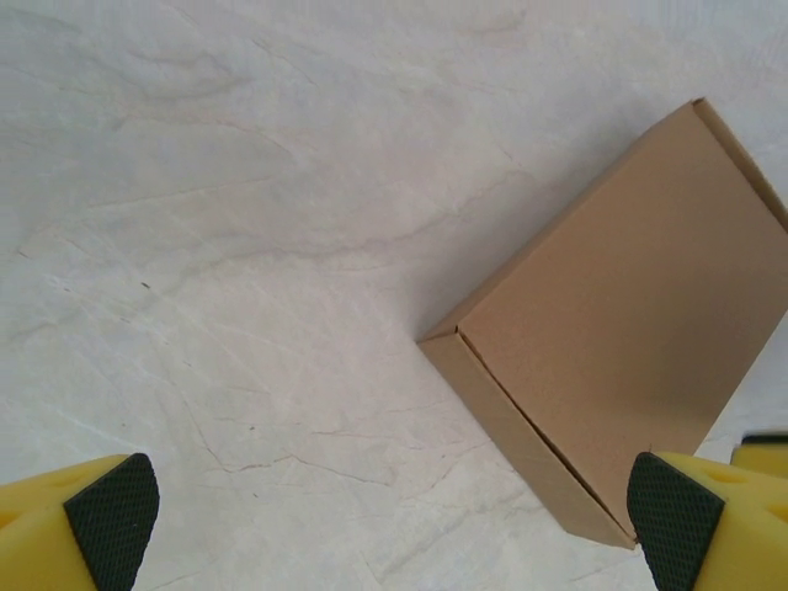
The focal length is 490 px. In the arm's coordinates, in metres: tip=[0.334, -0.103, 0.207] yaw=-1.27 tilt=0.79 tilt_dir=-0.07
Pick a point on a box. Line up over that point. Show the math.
Box: pixel (616, 333)
Spot straight below the gripper: (272, 447)
Gap right in the picture ≈ 0.192 m
Gap up in the picture ≈ 0.063 m
Picture right, in the arm's axes = (cos(yaw), sin(yaw)) = (cos(-1.27), sin(-1.27)) = (0.296, -0.955)
Picture up, in the arm's axes = (-sin(yaw), cos(yaw)) = (0.955, 0.296)
Move = gap right × picture right + gap up × picture up = 0.192 × (0.296, -0.955) + 0.063 × (0.955, 0.296) = (0.117, -0.165) m
Goal = tip + move = (0.334, -0.103) + (0.117, -0.165) = (0.451, -0.268) m
Distance to move = √(0.117² + (-0.165)²) = 0.202 m
Lined up already (within 0.02 m)? 0.202 ≥ 0.02, so no
